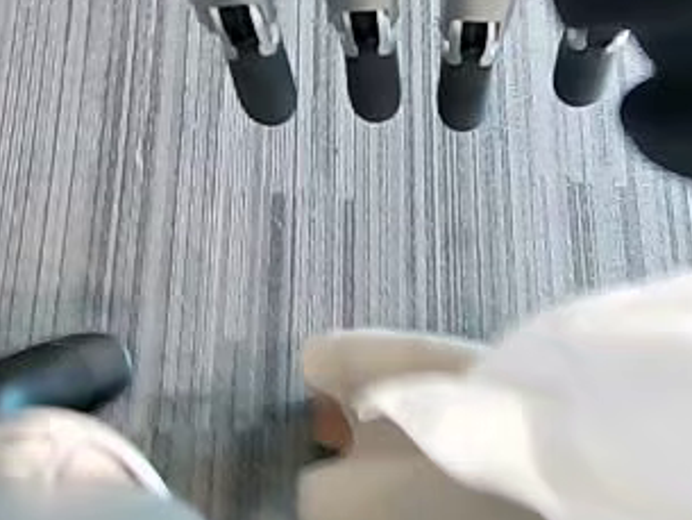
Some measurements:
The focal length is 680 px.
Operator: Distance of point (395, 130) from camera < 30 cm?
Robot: nope
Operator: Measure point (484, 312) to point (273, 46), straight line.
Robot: Around 58 cm.
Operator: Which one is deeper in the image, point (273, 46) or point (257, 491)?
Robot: I'd go with point (257, 491).
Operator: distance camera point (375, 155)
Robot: Depth: 68 cm.
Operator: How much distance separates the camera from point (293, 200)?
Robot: Its depth is about 66 cm.
